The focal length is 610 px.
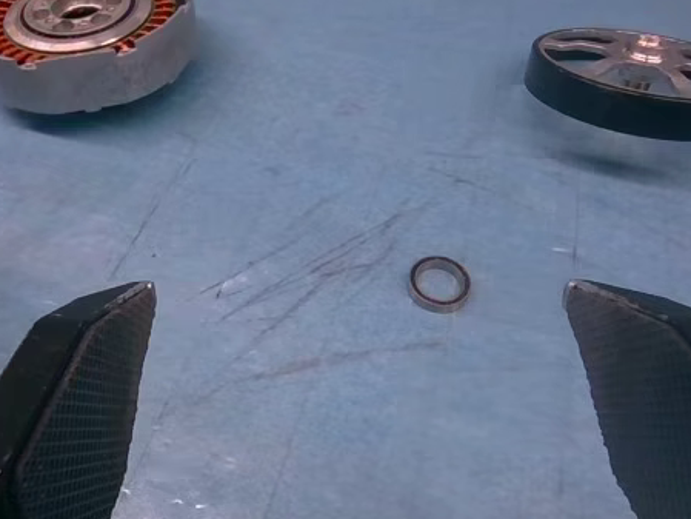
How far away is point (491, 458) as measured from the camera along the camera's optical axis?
176 mm

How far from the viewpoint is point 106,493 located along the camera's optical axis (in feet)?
0.261

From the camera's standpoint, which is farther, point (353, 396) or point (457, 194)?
point (457, 194)

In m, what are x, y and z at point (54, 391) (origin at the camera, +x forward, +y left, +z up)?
(0.066, 0.033, -0.015)

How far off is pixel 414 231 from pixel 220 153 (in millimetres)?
83

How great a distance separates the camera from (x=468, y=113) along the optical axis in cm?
26.5

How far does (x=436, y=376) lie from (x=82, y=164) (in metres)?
0.156

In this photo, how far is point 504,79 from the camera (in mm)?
282

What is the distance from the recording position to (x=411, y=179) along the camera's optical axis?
240mm

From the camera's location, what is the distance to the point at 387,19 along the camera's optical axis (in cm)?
30.6

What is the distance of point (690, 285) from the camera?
220 millimetres

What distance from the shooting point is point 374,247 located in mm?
217

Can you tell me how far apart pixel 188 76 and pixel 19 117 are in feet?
0.247

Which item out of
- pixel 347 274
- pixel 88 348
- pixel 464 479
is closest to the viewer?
pixel 88 348

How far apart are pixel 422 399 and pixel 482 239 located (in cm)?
6.8

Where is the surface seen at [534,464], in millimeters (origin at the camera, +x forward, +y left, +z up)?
(176, -52, -57)

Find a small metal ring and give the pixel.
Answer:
(440,284)

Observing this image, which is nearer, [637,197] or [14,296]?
[14,296]
